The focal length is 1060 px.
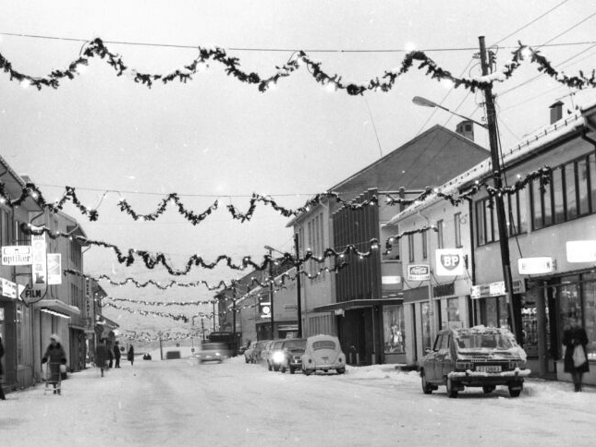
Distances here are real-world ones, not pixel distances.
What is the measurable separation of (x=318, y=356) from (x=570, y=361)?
2032 centimetres

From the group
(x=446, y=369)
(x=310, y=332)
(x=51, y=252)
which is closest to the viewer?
(x=446, y=369)

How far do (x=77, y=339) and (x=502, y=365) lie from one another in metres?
54.9

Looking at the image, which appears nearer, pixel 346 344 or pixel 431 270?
pixel 431 270

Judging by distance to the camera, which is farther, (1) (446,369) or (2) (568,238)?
(2) (568,238)

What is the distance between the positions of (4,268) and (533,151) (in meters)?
17.3

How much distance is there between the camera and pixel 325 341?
45.1 m

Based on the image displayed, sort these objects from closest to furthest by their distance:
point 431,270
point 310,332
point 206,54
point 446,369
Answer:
1. point 206,54
2. point 446,369
3. point 431,270
4. point 310,332

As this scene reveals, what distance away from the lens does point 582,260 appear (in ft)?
91.8

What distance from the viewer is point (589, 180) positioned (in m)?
28.5

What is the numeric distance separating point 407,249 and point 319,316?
23.2 m

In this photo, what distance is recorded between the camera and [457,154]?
194ft

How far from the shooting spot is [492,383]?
77.9 feet

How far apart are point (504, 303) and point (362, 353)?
2377 cm

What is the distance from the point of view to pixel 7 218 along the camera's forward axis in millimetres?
37072

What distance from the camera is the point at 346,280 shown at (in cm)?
6110

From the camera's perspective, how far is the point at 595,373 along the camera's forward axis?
2852 centimetres

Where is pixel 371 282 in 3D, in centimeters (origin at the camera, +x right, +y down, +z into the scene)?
(381, 303, 5490)

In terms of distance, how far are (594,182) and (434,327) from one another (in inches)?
674

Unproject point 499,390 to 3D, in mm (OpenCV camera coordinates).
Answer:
(5179, 4289, 27399)

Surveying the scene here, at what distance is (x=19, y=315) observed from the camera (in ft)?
124

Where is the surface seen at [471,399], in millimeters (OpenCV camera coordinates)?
(3873, 3925, 23742)

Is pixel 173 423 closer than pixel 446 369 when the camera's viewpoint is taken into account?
Yes
